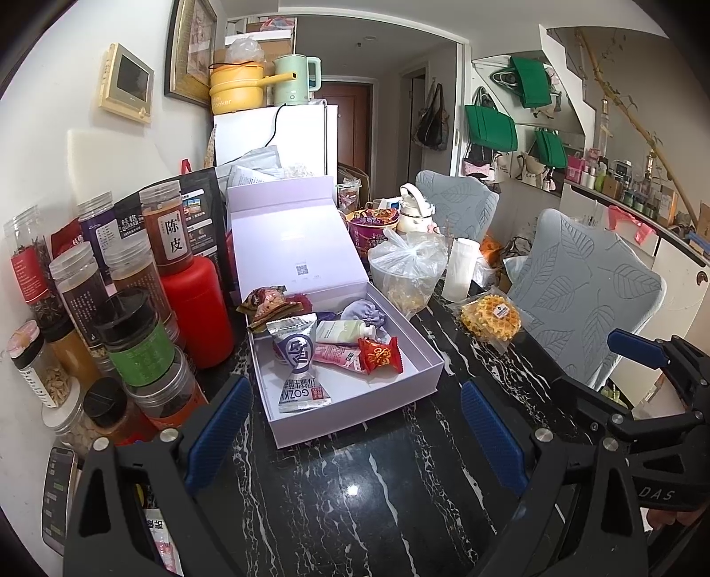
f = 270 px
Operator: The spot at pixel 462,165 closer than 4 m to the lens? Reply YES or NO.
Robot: YES
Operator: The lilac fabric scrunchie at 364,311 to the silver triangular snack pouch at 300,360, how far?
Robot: Roughly 0.16 m in a straight line.
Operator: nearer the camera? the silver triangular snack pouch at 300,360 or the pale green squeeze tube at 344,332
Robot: That would be the silver triangular snack pouch.
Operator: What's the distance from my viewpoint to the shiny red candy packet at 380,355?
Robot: 0.36 m, roughly.
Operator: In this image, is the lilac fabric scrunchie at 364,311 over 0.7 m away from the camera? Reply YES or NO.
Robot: NO
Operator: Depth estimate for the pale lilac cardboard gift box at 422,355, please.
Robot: 0.37 m.
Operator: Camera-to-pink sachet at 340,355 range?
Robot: Depth: 0.39 m.
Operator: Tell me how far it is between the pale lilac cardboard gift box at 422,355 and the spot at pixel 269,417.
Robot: roughly 0.22 m
